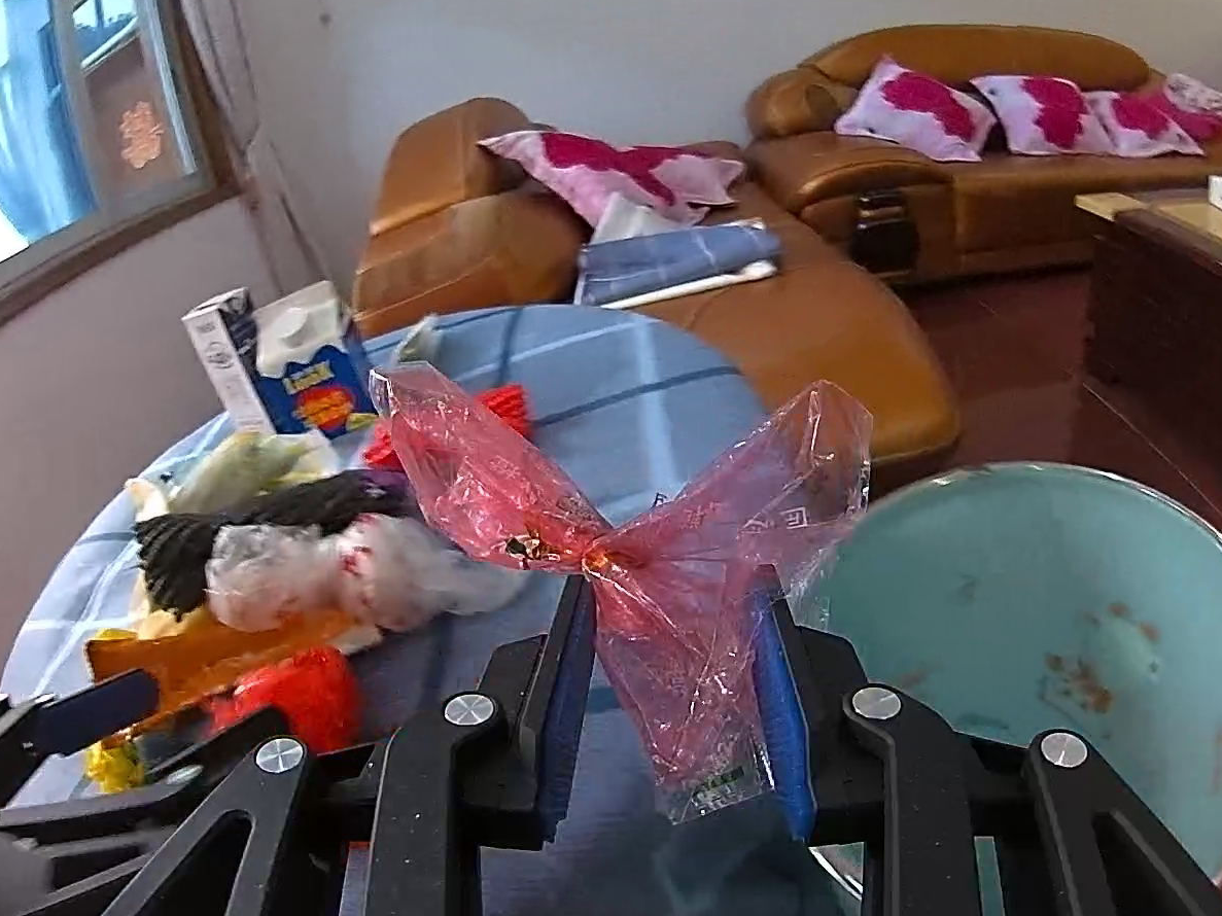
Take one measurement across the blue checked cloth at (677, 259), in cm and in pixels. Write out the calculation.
Actual size ≈ 37.5 cm
Opposite edges: (581, 276), (779, 243)
Apparent size = √((779 − 581)² + (276 − 243)²) = 201 px
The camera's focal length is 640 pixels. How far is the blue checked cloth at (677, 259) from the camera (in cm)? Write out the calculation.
Depth = focal length × actual size ÷ apparent size = 640 × 37.5 ÷ 201 = 119.4 cm
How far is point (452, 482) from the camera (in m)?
0.144
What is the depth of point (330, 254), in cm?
248.0
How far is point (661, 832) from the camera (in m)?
0.173
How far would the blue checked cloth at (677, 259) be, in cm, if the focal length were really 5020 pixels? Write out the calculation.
Depth = focal length × actual size ÷ apparent size = 5020 × 37.5 ÷ 201 = 936.6 cm
